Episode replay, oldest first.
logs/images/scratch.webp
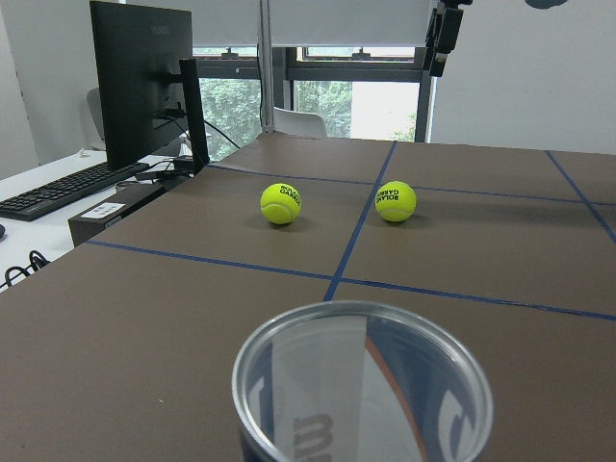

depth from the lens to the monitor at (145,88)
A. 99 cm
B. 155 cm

A

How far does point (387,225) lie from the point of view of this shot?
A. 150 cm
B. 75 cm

B

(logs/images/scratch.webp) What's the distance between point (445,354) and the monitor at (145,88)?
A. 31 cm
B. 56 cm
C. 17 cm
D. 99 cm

D

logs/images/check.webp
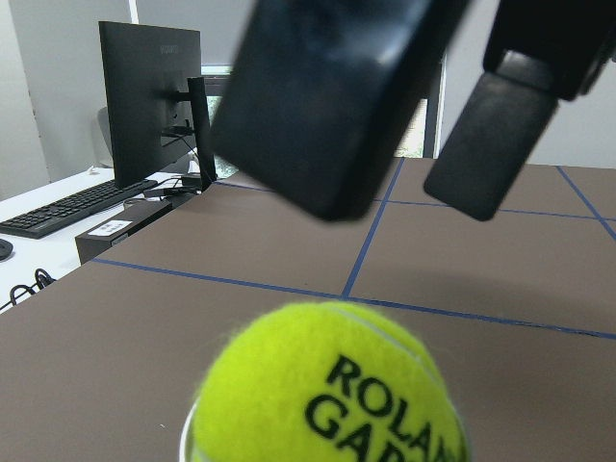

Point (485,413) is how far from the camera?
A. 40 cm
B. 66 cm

A

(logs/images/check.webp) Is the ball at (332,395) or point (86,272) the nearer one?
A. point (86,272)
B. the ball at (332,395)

B

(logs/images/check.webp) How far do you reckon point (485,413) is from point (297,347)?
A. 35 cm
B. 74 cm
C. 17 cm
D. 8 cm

A

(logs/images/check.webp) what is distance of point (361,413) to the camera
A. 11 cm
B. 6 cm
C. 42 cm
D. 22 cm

A

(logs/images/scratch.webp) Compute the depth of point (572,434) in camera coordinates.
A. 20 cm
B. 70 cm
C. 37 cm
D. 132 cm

C

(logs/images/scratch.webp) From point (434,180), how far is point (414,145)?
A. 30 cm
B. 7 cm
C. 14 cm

A

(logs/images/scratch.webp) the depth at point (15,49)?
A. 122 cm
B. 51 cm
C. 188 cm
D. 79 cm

C

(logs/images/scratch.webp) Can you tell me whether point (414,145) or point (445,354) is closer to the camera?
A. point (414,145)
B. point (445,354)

B

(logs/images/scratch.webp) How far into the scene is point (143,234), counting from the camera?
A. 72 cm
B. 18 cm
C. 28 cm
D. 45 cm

A

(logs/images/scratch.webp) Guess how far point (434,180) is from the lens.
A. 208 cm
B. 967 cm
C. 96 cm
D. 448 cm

C

